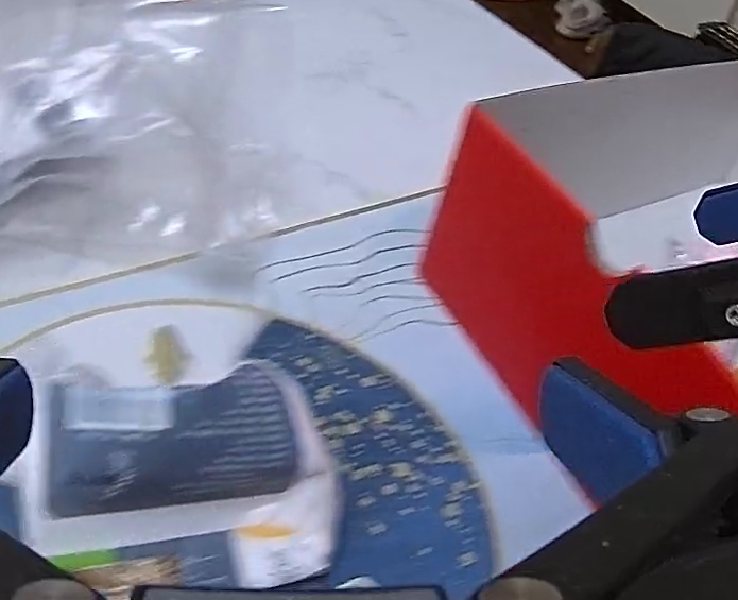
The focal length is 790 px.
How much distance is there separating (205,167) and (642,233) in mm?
284

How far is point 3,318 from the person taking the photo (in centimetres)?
35.4

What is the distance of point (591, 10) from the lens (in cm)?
235.6

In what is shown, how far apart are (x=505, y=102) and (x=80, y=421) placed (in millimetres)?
241

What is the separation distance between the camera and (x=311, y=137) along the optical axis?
1.644 ft

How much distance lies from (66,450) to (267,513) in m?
0.079

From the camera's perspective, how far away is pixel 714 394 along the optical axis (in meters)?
0.270

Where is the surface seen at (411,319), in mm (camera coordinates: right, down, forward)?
(22, 10, 410)

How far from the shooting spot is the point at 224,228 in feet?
1.210

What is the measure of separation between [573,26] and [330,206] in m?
2.167

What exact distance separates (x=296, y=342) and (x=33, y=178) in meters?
0.151

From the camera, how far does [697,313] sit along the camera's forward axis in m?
0.184

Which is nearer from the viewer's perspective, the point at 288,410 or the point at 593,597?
the point at 593,597

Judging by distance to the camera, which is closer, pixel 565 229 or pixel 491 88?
pixel 565 229

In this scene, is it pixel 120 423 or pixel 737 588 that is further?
pixel 120 423

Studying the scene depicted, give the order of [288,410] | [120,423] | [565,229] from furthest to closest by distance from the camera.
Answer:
[565,229], [288,410], [120,423]

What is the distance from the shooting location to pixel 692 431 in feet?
0.332

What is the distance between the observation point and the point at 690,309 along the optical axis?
185mm

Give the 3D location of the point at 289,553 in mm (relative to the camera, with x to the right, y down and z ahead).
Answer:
(-28, 96, 288)

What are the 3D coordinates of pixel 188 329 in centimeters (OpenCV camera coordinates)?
(-8.6, 1.5, 37.5)

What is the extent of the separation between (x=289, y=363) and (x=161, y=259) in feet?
0.300

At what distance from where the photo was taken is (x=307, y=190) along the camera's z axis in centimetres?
46.3

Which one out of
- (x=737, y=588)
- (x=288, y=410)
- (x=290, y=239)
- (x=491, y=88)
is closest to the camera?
(x=737, y=588)
